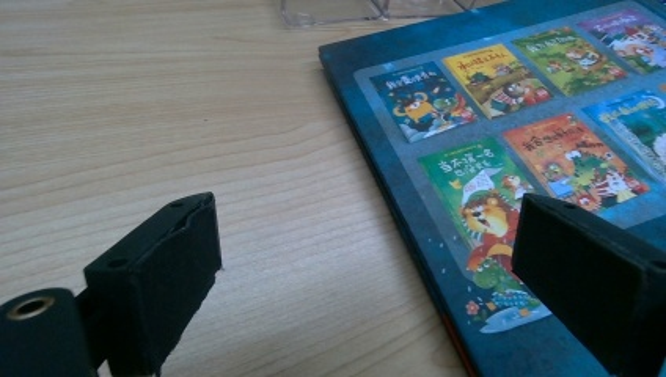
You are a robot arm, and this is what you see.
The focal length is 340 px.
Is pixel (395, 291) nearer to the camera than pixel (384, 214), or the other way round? pixel (395, 291)
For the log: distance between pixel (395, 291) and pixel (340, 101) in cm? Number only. 11.2
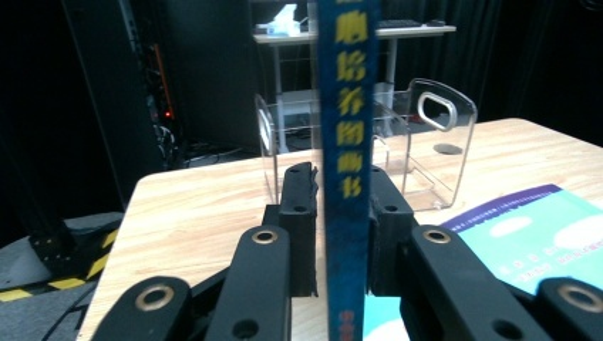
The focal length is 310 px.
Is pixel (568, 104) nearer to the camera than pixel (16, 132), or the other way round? pixel (16, 132)
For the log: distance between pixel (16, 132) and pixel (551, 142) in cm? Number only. 155.6
